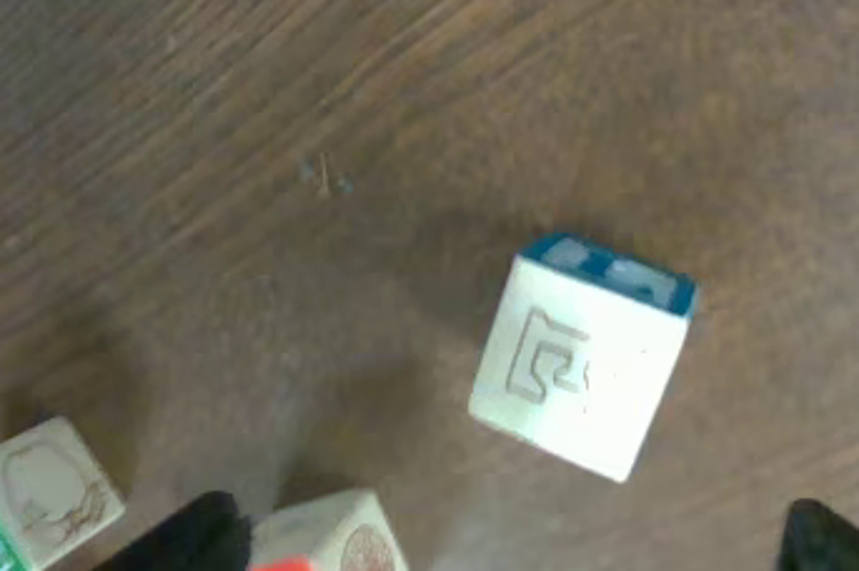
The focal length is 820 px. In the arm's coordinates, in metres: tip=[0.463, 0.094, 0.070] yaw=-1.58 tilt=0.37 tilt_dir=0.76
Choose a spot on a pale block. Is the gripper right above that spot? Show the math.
Pale block: pixel (594, 314)
Where the gripper would land: (577, 405)
Offset right in the picture ≈ 0.003 m
Offset up in the picture ≈ 0.017 m
Picture right, in the arm's axes = (cos(yaw), sin(yaw)) = (cos(-1.58), sin(-1.58)) = (-0.009, -1.000)
Picture up, in the arm's axes = (-sin(yaw), cos(yaw)) = (1.000, -0.009)
Move = offset right · picture right + offset up · picture up = 0.003 · (-0.009, -1.000) + 0.017 · (1.000, -0.009) = (0.017, -0.003) m
New position = tip + move = (0.463, 0.094) + (0.017, -0.003) = (0.480, 0.091) m
Length of the move = √(0.017² + (-0.003)²) = 0.017 m
Lined up (within 0.02 m)? 0.017 < 0.02, so yes
